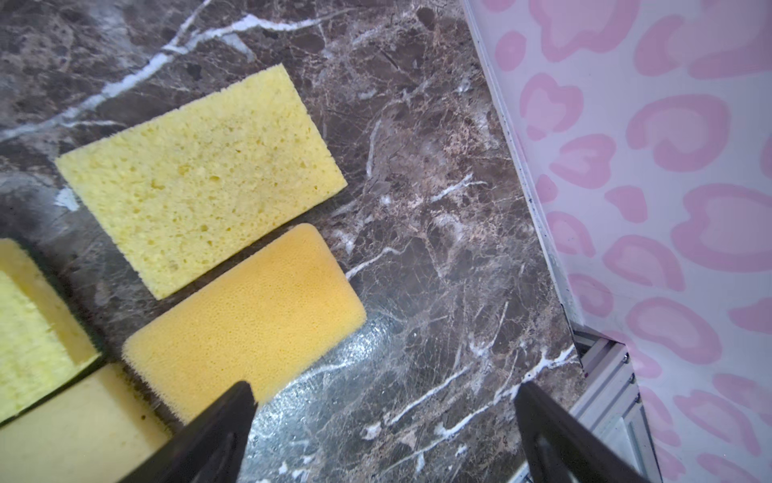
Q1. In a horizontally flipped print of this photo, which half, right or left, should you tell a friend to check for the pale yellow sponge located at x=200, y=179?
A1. right

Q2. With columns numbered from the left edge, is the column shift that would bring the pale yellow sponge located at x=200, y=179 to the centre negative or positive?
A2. positive

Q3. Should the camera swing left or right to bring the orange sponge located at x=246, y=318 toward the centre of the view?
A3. left

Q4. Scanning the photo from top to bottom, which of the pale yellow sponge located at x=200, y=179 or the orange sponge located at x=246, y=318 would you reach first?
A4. the pale yellow sponge

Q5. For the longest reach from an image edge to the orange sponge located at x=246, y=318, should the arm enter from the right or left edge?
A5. right

